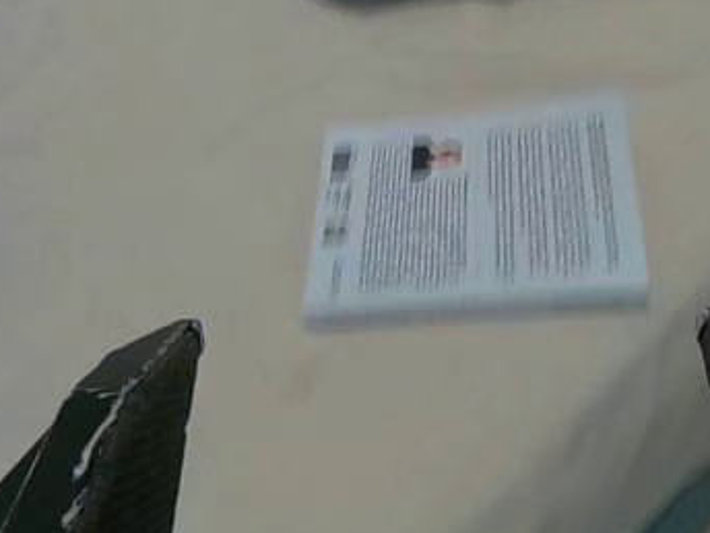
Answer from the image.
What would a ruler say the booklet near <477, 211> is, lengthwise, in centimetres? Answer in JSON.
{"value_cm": 19.8}
